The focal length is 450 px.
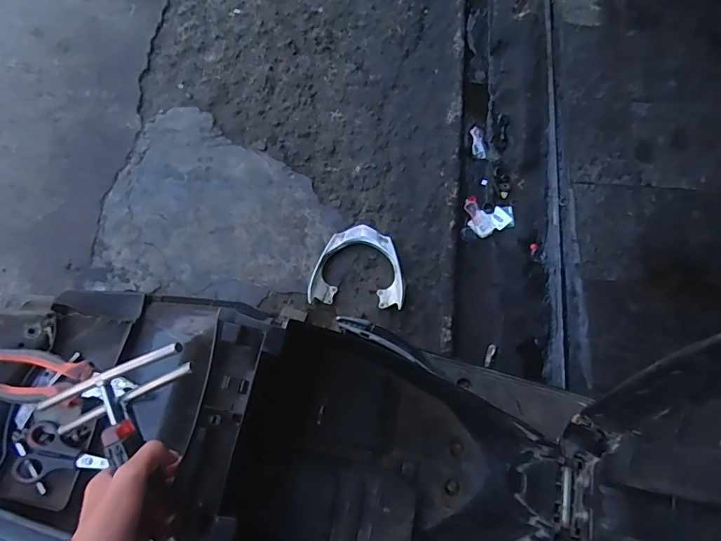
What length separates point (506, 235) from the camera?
134.2cm

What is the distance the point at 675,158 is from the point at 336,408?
1299mm

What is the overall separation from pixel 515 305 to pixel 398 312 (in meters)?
0.32

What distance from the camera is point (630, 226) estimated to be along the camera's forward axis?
1.28 metres

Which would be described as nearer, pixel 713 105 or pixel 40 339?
pixel 40 339

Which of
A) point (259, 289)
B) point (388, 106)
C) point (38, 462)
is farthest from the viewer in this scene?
point (388, 106)

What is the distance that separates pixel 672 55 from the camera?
1.41 m

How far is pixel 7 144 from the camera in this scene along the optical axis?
149.4 centimetres

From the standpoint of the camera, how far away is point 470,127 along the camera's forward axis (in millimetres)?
1454

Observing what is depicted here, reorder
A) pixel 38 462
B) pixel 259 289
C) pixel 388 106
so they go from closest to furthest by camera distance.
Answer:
pixel 38 462
pixel 259 289
pixel 388 106

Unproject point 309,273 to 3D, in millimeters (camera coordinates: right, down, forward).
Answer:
(-146, 9, 1299)

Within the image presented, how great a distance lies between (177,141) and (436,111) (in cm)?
83.7

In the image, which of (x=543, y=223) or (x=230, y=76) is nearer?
(x=543, y=223)

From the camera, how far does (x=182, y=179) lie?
4.599 ft

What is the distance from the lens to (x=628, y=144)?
1.35 meters

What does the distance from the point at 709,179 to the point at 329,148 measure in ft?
3.64

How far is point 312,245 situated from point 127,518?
1034 mm

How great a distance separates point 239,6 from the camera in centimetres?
165.5

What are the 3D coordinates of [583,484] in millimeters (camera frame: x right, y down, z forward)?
(258, 248, 525)

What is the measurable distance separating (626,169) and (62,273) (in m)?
1.67

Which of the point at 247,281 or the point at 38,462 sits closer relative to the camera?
the point at 38,462

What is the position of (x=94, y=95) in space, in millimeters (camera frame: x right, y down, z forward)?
(-909, -598, 1546)

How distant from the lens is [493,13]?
158.5 centimetres
